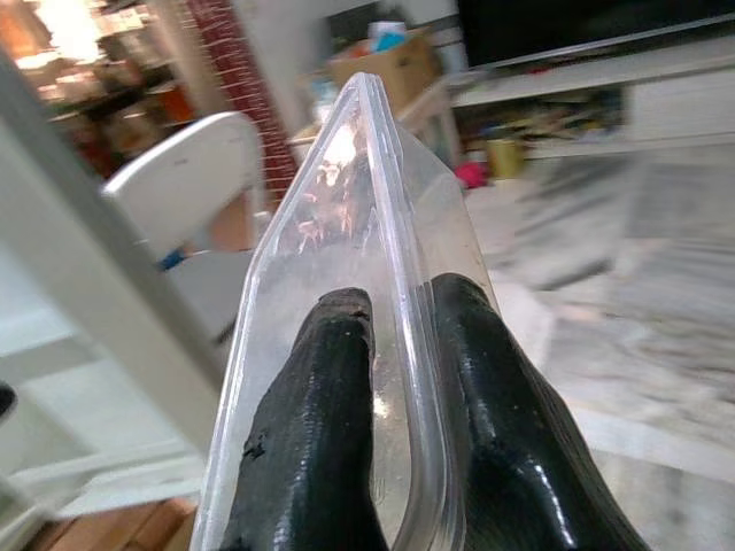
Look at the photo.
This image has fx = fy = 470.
The distance from the camera to the spot at pixel (432, 338) is 8.4 centimeters.
Seen from the camera, the spot at pixel (306, 362) lies at a depth of 6.8 centimeters.
The camera is separated from the spot at pixel (175, 144) by 69.3 centimeters.
